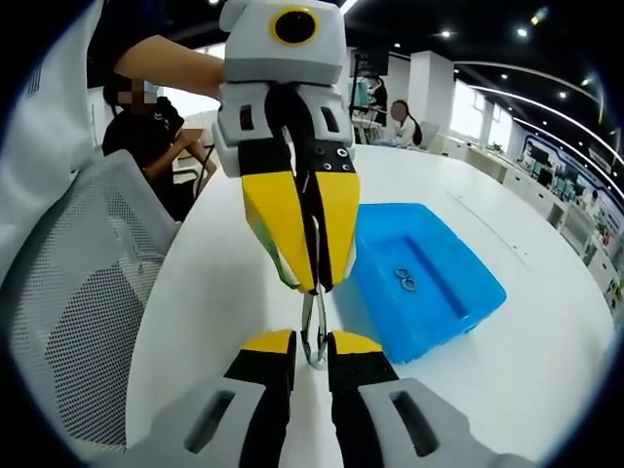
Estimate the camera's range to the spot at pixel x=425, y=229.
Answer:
around 24cm
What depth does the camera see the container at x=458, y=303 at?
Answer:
around 17cm
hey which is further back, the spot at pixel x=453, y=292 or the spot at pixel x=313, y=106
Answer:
the spot at pixel x=453, y=292
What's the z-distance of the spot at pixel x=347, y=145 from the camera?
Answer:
around 10cm
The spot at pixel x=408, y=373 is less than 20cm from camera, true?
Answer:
yep
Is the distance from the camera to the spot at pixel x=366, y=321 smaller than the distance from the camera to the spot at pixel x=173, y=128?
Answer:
yep
